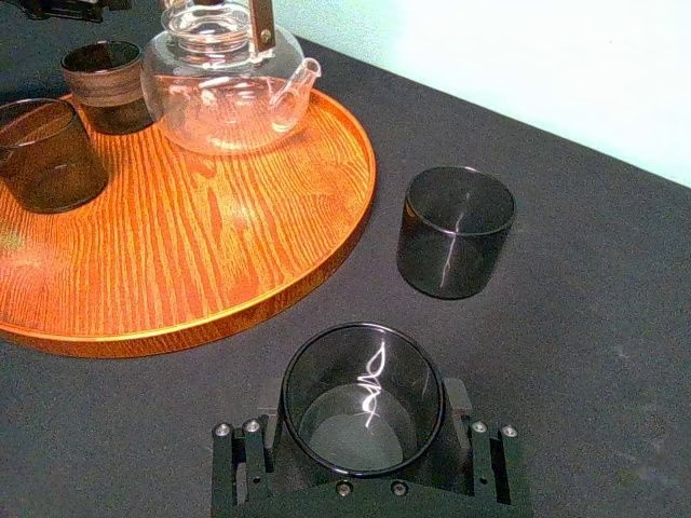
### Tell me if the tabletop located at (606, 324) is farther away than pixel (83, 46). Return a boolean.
False

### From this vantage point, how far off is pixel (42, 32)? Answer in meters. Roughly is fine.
Its depth is about 0.56 m.

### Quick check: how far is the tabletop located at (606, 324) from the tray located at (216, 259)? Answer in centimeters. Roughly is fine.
I get 25 cm.

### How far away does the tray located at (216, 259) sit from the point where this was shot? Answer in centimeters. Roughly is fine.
Around 29 cm.

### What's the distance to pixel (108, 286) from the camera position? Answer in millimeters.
I'd say 270 mm.

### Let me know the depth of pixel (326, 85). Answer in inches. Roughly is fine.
Pixel (326, 85) sits about 18 in away.

